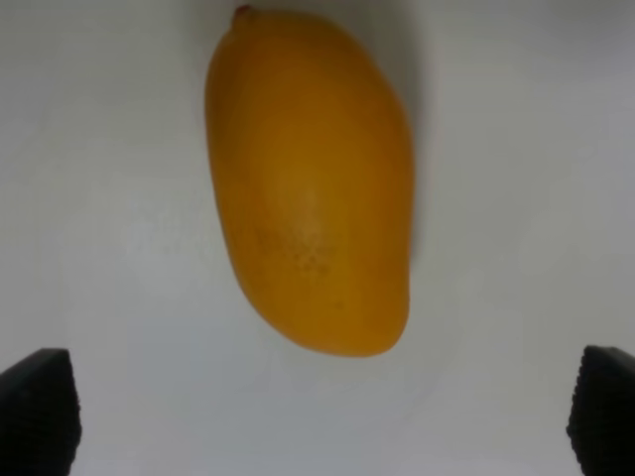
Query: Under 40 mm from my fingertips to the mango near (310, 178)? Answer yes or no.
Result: No
